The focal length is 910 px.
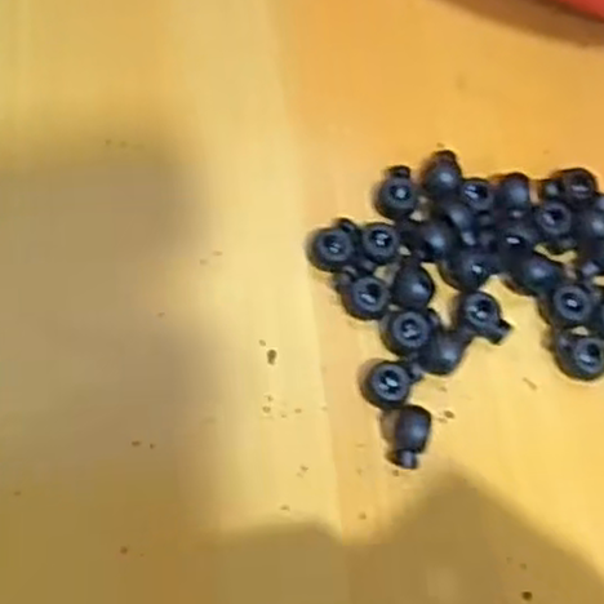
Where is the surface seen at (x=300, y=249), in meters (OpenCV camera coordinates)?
(-0.001, -0.022, 0.374)

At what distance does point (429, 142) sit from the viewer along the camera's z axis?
1.291 ft

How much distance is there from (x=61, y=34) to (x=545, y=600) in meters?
0.30

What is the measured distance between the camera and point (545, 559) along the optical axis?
337 millimetres

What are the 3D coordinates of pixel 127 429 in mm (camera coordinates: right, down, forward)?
(-66, 47, 346)

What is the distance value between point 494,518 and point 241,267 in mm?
134

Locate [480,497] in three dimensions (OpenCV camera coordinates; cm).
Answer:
(6.5, 7.0, 34.4)

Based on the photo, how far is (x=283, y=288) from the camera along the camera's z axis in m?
0.37

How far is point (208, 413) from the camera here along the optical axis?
1.145 feet

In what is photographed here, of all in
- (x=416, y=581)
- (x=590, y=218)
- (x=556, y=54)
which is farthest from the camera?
(x=556, y=54)

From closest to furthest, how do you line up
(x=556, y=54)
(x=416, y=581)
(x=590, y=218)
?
(x=416, y=581) < (x=590, y=218) < (x=556, y=54)

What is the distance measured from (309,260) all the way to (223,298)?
38mm

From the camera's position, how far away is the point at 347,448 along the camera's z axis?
0.35m

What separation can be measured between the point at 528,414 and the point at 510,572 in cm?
5.8

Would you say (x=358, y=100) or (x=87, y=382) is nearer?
(x=87, y=382)

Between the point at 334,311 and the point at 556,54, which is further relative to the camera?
the point at 556,54

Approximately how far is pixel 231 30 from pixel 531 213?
157 mm

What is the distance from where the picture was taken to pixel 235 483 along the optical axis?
1.119 feet

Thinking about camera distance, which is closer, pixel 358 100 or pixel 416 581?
pixel 416 581

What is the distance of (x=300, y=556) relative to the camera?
0.34 m

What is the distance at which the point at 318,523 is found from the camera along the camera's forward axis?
338 mm

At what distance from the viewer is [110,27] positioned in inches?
15.82

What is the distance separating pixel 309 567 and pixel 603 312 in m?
0.15
